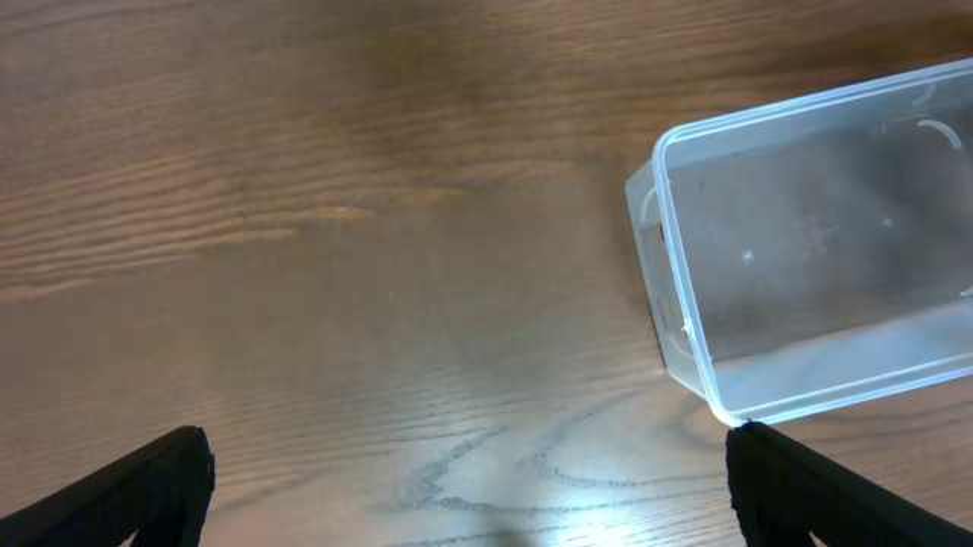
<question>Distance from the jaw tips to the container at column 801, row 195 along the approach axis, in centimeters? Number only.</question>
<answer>31.5</answer>
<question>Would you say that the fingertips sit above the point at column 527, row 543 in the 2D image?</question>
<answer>yes</answer>
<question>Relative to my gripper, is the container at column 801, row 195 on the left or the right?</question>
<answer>right</answer>
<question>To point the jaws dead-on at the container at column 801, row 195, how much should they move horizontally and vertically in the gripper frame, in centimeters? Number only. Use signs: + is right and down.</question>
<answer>25.3, 4.5</answer>
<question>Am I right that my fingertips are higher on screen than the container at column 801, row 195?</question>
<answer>no</answer>
